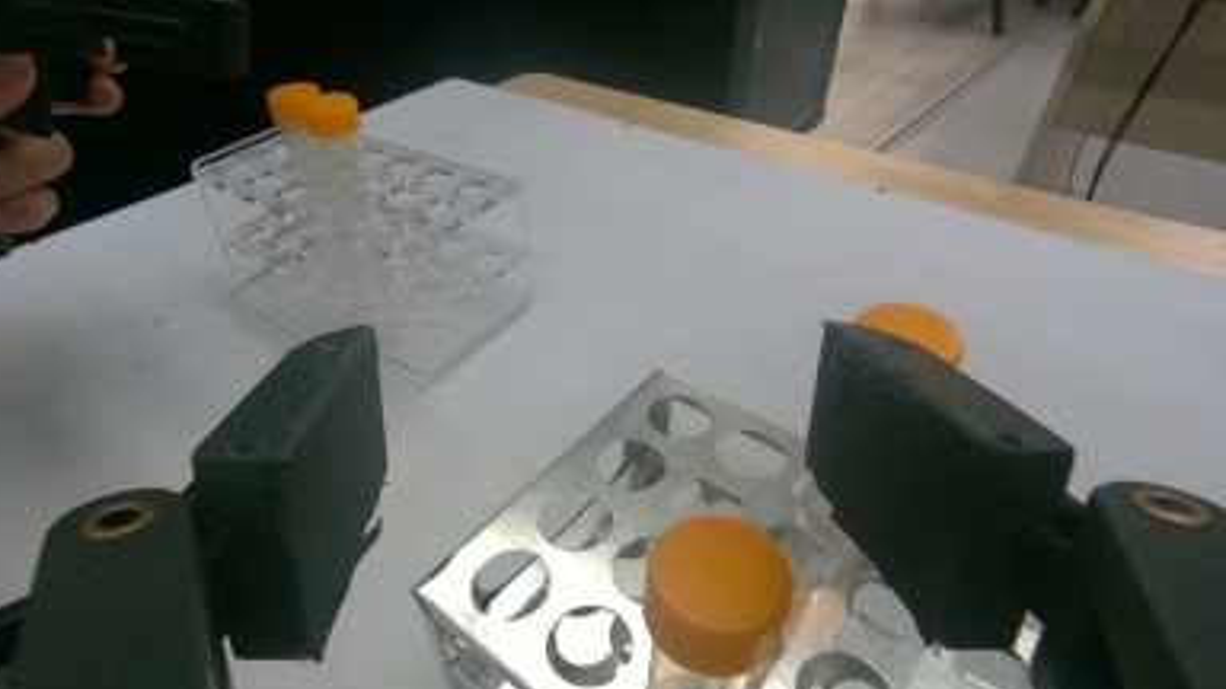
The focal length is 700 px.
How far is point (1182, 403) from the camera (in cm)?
29.4
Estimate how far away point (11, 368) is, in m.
0.351
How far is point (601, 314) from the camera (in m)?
0.362
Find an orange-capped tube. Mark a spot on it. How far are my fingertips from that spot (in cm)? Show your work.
Where the fingertips would meet: at (603, 419), depth: about 11.2 cm
Orange-capped tube: at (719, 578), depth: about 9.7 cm
Ahead = object depth - fingertip depth = 9.7 - 11.2 = -1.5 cm
Right of the fingertips: about 1.5 cm
Down from the fingertips: about 2.2 cm
Total distance = sqrt(ahead^2 + right^2 + down^2) = sqrt((-1.5)^2 + 1.5^2 + 2.2^2) = 3.1 cm
